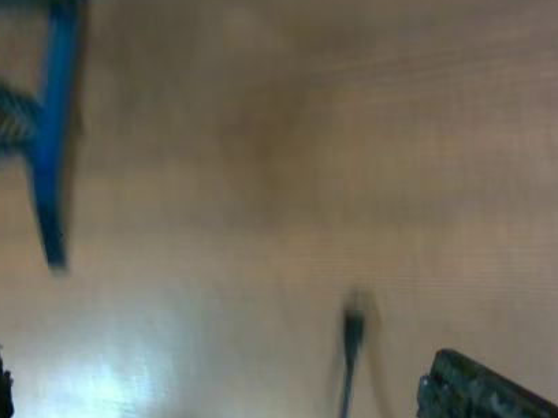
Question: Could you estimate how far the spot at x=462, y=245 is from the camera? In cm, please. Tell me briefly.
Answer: Somewhere near 22.3 centimeters.

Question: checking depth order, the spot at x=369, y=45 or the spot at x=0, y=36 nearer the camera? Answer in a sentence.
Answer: The spot at x=369, y=45 is closer to the camera.

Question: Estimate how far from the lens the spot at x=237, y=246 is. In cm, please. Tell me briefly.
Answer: About 27.1 centimeters from the camera.

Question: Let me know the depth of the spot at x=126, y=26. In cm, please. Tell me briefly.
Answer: About 31.0 centimeters.

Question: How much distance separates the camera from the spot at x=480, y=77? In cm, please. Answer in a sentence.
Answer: The depth is 22.0 centimeters.

